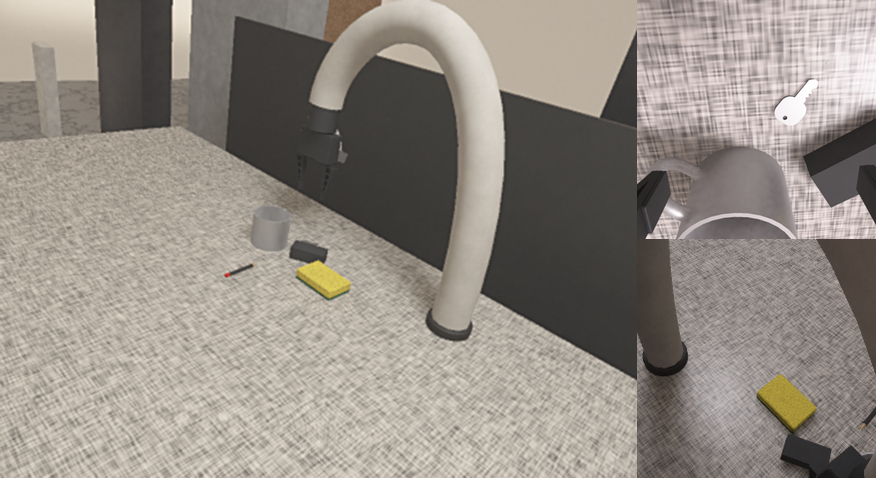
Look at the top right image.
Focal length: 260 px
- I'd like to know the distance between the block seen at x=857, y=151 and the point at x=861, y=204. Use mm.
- Approximately 89 mm.
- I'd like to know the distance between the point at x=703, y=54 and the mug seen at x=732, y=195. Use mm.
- Approximately 101 mm.
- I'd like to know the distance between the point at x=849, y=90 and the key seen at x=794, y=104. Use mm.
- Approximately 45 mm.
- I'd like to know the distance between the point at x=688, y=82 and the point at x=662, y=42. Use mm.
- Approximately 33 mm.
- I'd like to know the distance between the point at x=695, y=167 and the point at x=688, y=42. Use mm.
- Approximately 96 mm.
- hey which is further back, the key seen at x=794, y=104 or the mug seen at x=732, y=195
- The key.
